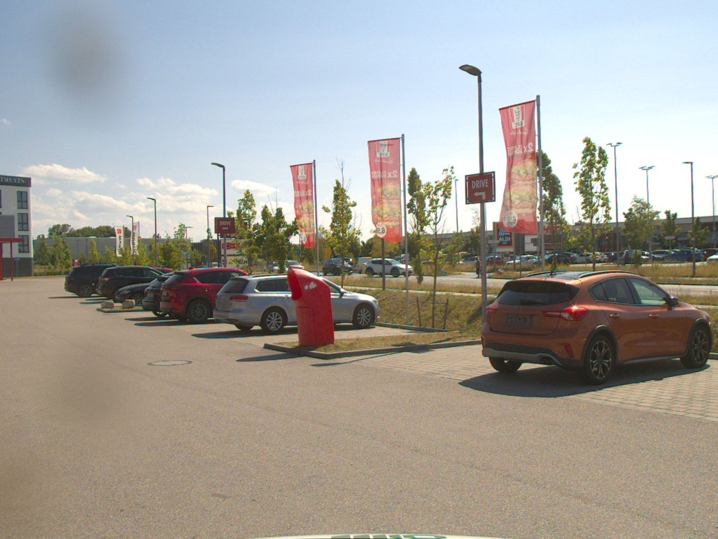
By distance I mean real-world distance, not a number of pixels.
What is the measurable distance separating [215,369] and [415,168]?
31.6 m

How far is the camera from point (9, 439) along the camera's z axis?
22.5ft

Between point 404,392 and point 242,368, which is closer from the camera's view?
point 404,392

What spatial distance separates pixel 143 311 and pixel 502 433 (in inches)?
943

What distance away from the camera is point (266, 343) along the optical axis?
16130mm

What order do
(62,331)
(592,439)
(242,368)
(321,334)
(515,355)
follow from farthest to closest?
(62,331)
(321,334)
(242,368)
(515,355)
(592,439)

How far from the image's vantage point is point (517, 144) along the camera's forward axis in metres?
23.3

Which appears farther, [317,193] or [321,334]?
[317,193]

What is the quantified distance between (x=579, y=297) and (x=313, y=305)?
18.5ft

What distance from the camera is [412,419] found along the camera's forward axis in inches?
302

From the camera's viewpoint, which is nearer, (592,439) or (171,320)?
(592,439)

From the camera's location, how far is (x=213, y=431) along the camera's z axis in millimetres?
7152

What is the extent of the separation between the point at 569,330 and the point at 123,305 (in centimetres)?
2320

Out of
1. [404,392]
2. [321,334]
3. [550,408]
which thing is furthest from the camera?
[321,334]

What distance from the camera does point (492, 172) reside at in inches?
650

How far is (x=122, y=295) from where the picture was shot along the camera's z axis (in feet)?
103

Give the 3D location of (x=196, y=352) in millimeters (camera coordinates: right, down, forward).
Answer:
(-3270, 1585, 14549)

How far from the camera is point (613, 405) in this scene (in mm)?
8406

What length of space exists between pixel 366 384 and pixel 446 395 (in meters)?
1.30

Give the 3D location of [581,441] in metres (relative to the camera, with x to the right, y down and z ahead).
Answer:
(2.03, 1.49, 6.65)

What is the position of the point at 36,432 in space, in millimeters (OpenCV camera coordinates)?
(-3245, 1558, 7255)

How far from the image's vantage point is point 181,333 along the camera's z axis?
18.8 meters

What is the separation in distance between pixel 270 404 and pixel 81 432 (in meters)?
2.26
